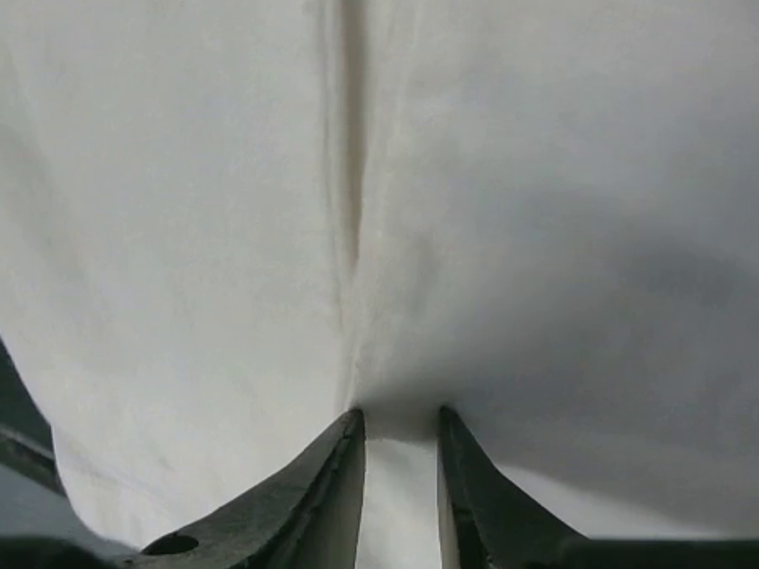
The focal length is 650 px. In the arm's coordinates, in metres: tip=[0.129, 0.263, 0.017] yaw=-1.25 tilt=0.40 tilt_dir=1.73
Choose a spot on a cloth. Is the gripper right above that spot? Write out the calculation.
Cloth: at (597, 201)
Going straight down, the gripper lands at: (403, 418)
Error right in the picture ≈ 0.033 m
Error up in the picture ≈ 0.063 m
Picture right, in the arm's axes = (cos(yaw), sin(yaw)) = (cos(-1.25), sin(-1.25)) = (0.315, -0.949)
Picture up, in the arm's axes = (-sin(yaw), cos(yaw)) = (0.949, 0.315)
Move = error right · picture right + error up · picture up = 0.033 · (0.315, -0.949) + 0.063 · (0.949, 0.315) = (0.070, -0.011) m
New position = tip + move = (0.129, 0.263) + (0.070, -0.011) = (0.199, 0.252) m
Distance to move = √(0.070² + (-0.011)²) = 0.071 m
Lined up (within 0.02 m)? 0.071 ≥ 0.02, so no
